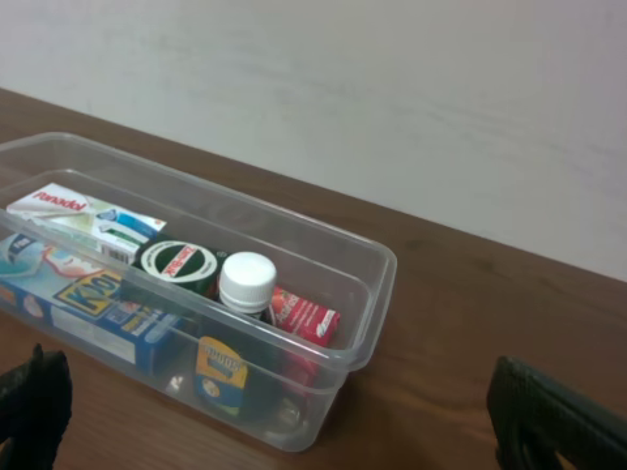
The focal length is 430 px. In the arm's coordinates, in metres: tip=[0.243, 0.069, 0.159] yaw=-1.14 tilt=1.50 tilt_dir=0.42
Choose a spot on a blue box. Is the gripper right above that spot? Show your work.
Blue box: pixel (106, 312)
Spot straight below the gripper: below the image
Error right in the image ≈ -0.097 m
Error up in the image ≈ 0.147 m
Image right, in the arm's axes = (cos(yaw), sin(yaw)) = (cos(-1.14), sin(-1.14)) = (0.418, -0.909)
Image up, in the arm's axes = (-sin(yaw), cos(yaw)) = (0.909, 0.418)
Move = error right * image right + error up * image up = -0.097 * (0.418, -0.909) + 0.147 * (0.909, 0.418) = (0.093, 0.150) m
Target = tip + move = (0.243, 0.069) + (0.093, 0.150) = (0.336, 0.219) m
Length of the move = sqrt(0.093^2 + 0.150^2) = 0.176 m
Lined up (within 0.02 m)? 0.176 >= 0.02, so no
